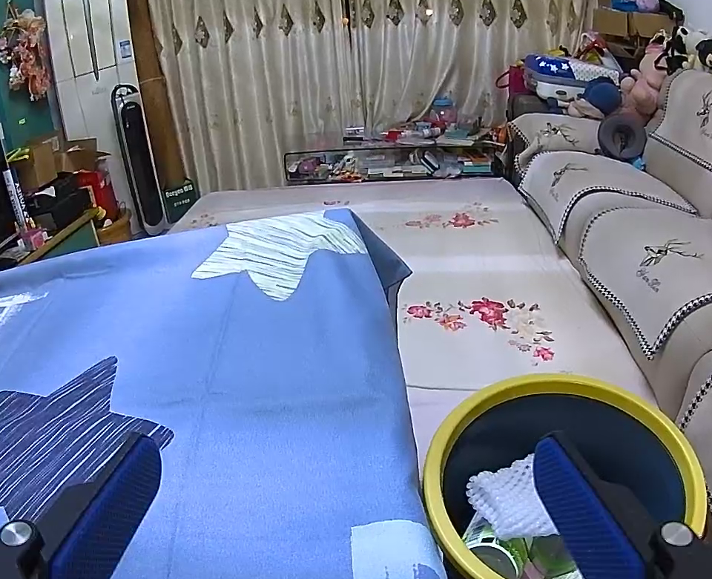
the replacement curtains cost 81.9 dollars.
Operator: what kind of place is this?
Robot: it's a cluttered living room in a home.
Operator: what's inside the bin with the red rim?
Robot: the rim is yellow, and there's a white cloth and some other trash inside
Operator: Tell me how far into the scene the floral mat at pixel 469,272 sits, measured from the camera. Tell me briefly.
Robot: The camera is 154 cm from the floral mat at pixel 469,272.
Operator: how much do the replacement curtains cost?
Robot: 81.9 dollars
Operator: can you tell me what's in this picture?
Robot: a gripper's two blue and black fingers are in front of a blue cloth with star shapes and a bin, with a floral covered surface, a sofa, stuffed toys and long curtains behind.
